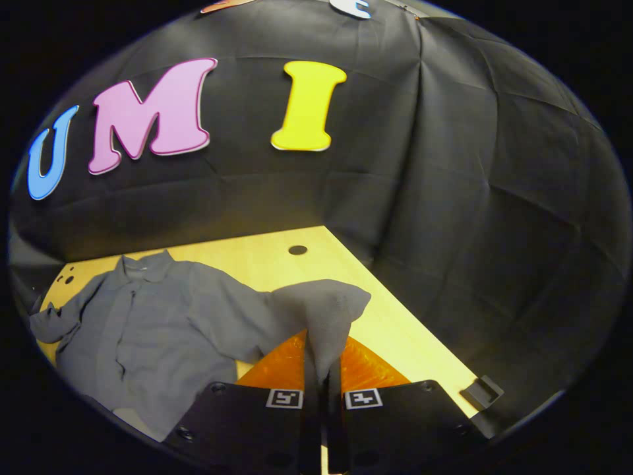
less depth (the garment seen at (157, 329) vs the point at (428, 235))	the garment seen at (157, 329)
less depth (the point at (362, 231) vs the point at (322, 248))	the point at (322, 248)
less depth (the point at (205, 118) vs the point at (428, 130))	the point at (205, 118)
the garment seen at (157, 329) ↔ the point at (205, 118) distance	515 millimetres
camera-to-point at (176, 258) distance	522 millimetres
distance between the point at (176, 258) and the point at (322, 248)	440 millimetres
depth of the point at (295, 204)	654 millimetres
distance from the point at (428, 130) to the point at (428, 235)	403 millimetres
